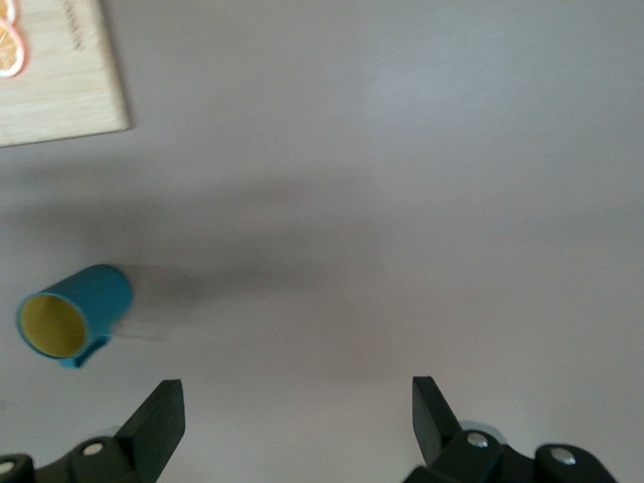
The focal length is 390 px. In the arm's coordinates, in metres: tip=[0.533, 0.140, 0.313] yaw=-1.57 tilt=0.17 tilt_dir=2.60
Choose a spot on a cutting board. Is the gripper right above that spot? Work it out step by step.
Cutting board: at (65, 95)
Going straight down, the gripper lands at: (335, 226)
Offset right in the image ~ -0.292 m
Offset up in the image ~ 0.149 m
Image right, in the arm's axes = (cos(yaw), sin(yaw)) = (cos(-1.57), sin(-1.57)) = (0.001, -1.000)
Image up, in the arm's axes = (-sin(yaw), cos(yaw)) = (1.000, 0.001)
Move = offset right * image right + offset up * image up = -0.292 * (0.001, -1.000) + 0.149 * (1.000, 0.001) = (0.149, 0.292) m
Target = tip + move = (0.533, 0.140) + (0.149, 0.292) = (0.682, 0.432) m
Length of the move = sqrt(0.149**2 + 0.292**2) = 0.328 m
Lined up (within 0.02 m)? 0.328 >= 0.02, so no
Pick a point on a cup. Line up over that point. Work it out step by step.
Cup: at (65, 321)
Going straight down, the gripper lands at: (335, 226)
Offset right in the image ~ -0.315 m
Offset up in the image ~ -0.104 m
Image right, in the arm's axes = (cos(yaw), sin(yaw)) = (cos(-1.57), sin(-1.57)) = (0.001, -1.000)
Image up, in the arm's axes = (-sin(yaw), cos(yaw)) = (1.000, 0.001)
Move = offset right * image right + offset up * image up = -0.315 * (0.001, -1.000) + (-0.104) * (1.000, 0.001) = (-0.104, 0.315) m
Target = tip + move = (0.533, 0.140) + (-0.104, 0.315) = (0.429, 0.455) m
Length of the move = sqrt((-0.104)**2 + 0.315**2) = 0.332 m
Lined up to begin with (within 0.02 m)? 0.332 >= 0.02, so no
